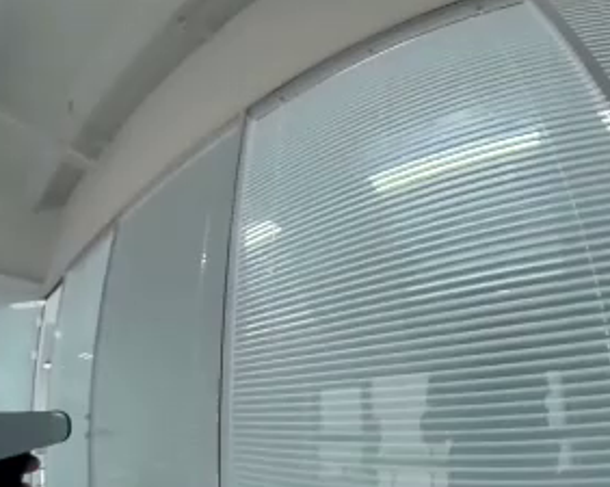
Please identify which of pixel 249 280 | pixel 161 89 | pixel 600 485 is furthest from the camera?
pixel 161 89

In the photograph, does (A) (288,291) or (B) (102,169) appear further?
(B) (102,169)

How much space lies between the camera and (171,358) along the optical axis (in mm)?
1012

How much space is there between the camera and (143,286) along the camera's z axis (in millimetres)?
1317

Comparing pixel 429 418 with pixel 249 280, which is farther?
pixel 249 280

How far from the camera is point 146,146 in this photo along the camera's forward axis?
1.953m

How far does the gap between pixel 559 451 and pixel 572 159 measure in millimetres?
537

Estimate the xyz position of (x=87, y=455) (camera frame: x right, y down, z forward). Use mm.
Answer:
(-1115, 939, 1240)

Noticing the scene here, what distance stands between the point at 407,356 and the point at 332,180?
499 millimetres

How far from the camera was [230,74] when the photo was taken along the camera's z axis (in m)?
1.556

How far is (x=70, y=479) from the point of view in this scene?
1.329 meters

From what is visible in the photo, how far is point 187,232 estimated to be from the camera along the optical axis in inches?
48.61

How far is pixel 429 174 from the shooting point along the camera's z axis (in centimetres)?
70.5

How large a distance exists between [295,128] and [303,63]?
30.5 cm

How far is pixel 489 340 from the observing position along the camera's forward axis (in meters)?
0.484

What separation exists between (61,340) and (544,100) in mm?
2724

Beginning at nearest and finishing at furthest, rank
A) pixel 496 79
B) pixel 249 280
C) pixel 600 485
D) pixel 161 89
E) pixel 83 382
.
pixel 600 485 → pixel 496 79 → pixel 249 280 → pixel 83 382 → pixel 161 89

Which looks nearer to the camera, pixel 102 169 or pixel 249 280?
pixel 249 280

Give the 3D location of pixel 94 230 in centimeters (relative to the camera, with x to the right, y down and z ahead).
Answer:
(-141.0, -15.2, 210.8)

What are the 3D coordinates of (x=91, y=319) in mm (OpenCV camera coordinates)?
(-1177, 346, 1637)

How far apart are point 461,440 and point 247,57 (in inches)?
66.72

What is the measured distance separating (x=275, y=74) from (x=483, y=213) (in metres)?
1.007

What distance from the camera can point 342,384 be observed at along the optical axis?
615 mm
